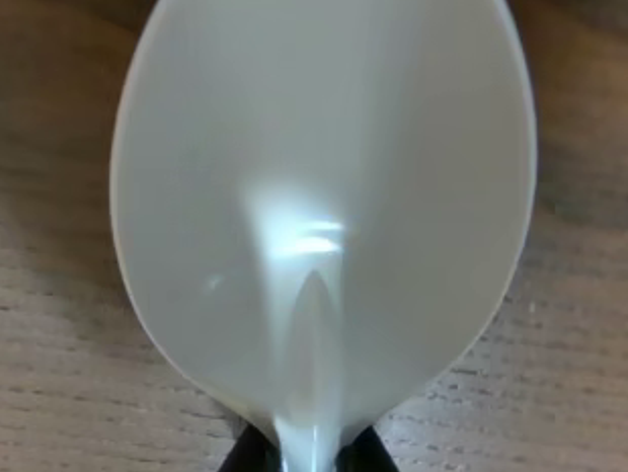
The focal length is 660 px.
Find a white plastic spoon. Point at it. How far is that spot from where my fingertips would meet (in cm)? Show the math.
Where the fingertips would meet: pixel (293, 457), depth ≈ 9.5 cm
White plastic spoon: pixel (325, 152), depth ≈ 6.7 cm
Ahead = object depth - fingertip depth = 6.7 - 9.5 = -2.8 cm
Right of the fingertips ≈ 0.3 cm
Down from the fingertips ≈ -4.1 cm
Straight-line distance = √(ahead² + right² + down²) = √((-2.8)² + 0.3² + (-4.1)²) = 5.0 cm
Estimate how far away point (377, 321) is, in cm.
7.8
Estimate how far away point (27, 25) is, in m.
0.06
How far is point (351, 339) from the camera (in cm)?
7.9
